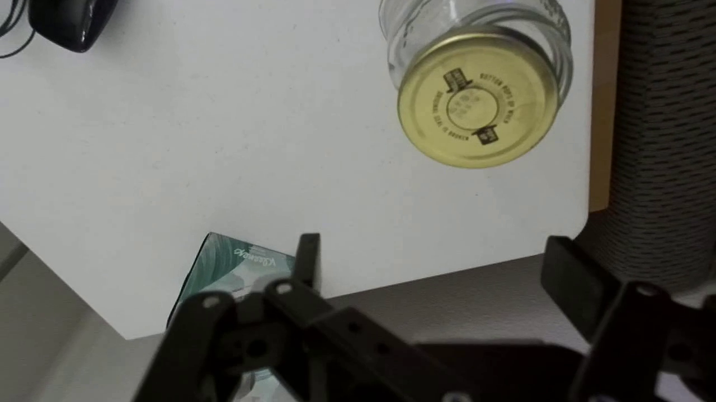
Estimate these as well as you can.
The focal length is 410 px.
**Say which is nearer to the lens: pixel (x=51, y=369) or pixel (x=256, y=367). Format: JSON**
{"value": "pixel (x=256, y=367)"}

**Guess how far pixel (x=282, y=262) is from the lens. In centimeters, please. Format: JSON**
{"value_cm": 45.6}

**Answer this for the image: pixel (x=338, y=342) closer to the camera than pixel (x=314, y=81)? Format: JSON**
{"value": true}

